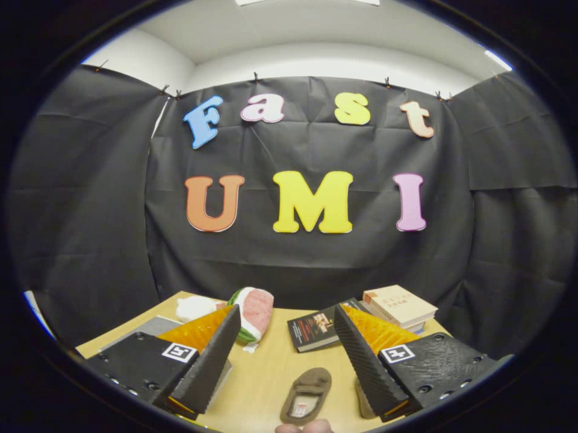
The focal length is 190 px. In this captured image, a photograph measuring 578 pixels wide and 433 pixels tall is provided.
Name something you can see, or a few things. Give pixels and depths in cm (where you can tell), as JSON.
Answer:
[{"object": "wooden table", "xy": [266, 373]}, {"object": "brown shoe", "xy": [307, 394]}, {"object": "watermelon-slice plush", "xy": [255, 313], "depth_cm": 53.1}, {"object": "dark book", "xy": [315, 331], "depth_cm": 49.1}]

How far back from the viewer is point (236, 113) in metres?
0.90

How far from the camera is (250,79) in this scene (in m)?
0.92

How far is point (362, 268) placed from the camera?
2.627ft

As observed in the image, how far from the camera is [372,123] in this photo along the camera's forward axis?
81.8 cm

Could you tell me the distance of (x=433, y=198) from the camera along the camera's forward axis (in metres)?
0.77

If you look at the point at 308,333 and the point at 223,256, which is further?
the point at 223,256

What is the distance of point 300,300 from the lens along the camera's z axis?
2.703ft

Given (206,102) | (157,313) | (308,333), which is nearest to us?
(308,333)

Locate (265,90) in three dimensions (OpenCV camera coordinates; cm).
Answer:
(-14.4, -84.6, 89.3)

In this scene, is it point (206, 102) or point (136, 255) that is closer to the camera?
point (136, 255)

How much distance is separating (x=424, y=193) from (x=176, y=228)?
1.28 m

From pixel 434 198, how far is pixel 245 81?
134.6cm

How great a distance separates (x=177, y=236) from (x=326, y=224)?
2.497ft

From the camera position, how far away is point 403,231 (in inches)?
30.94

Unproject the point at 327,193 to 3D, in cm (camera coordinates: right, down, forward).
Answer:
(16.6, -11.4, 83.4)

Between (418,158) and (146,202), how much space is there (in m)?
1.52

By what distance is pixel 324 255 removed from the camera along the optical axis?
0.82 meters
